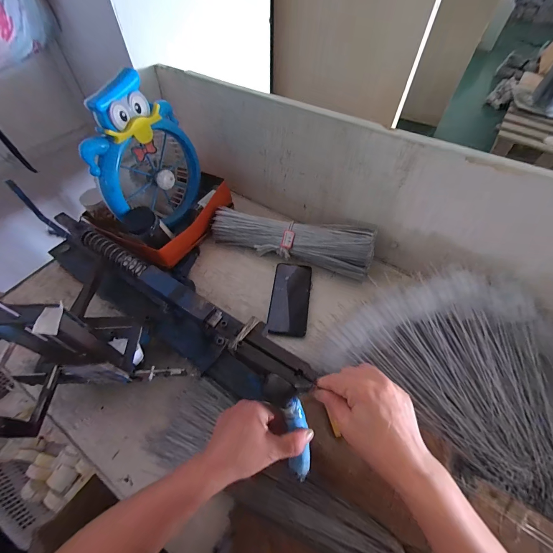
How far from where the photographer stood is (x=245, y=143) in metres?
0.611

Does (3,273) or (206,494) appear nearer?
(206,494)

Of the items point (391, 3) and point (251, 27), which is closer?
point (251, 27)

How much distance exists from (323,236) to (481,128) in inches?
95.94

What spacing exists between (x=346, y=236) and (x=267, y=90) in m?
0.660

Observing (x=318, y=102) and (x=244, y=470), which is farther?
(x=318, y=102)

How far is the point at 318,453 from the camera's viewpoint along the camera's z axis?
1.314 feet

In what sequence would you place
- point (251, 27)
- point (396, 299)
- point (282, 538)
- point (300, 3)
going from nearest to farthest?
point (282, 538)
point (396, 299)
point (251, 27)
point (300, 3)

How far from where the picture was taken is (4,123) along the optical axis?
63.7cm

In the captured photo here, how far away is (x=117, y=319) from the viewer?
47.9cm

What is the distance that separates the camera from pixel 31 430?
35.0cm

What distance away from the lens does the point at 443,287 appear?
44.8 centimetres

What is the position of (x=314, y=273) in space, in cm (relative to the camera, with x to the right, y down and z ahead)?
(8.1, -0.6, 59.4)

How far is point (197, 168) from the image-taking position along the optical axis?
0.625 m

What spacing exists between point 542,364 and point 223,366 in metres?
0.509

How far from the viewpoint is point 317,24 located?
1068mm

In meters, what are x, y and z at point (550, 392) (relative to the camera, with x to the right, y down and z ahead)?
(0.418, 0.177, 0.422)

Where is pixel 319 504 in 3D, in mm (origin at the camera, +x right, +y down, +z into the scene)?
(59, 309, 376)

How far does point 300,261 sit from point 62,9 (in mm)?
706

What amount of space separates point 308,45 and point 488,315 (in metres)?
1.211

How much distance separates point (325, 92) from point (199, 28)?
740mm

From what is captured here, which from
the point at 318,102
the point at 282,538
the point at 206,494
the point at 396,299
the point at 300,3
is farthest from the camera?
the point at 318,102

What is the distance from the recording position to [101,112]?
42.6cm
